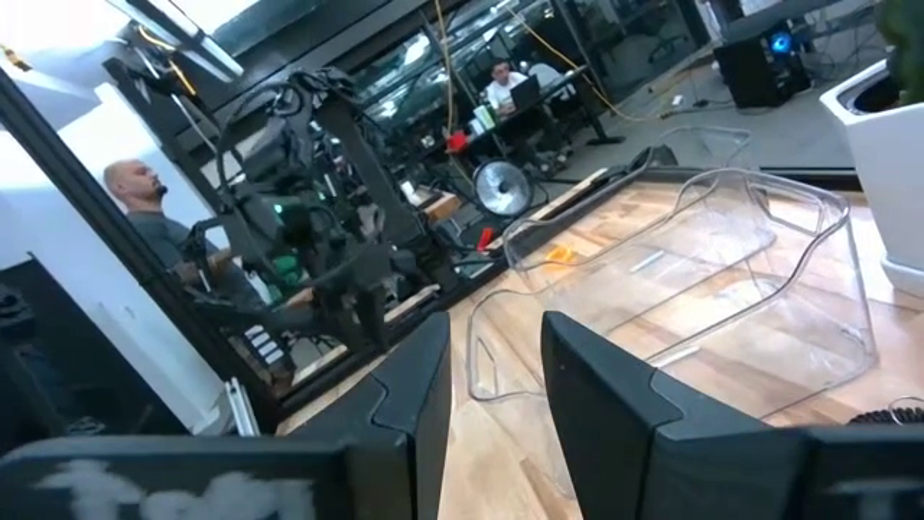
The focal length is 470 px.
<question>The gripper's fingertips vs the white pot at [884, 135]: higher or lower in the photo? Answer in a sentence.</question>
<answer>In the photo, the gripper's fingertips appear lower than the white pot at [884, 135].</answer>
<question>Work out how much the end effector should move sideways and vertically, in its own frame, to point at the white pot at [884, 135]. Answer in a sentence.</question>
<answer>The alignment correction needed for the white pot at [884, 135] in the tool frame is 222 millimeters right and 29 millimeters up.</answer>
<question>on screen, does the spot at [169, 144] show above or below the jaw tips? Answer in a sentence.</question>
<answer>The spot at [169, 144] appears above the jaw tips in the photo.</answer>
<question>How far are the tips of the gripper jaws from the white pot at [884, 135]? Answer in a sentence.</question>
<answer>The gap between the jaw tips and the white pot is about 280 millimeters.</answer>
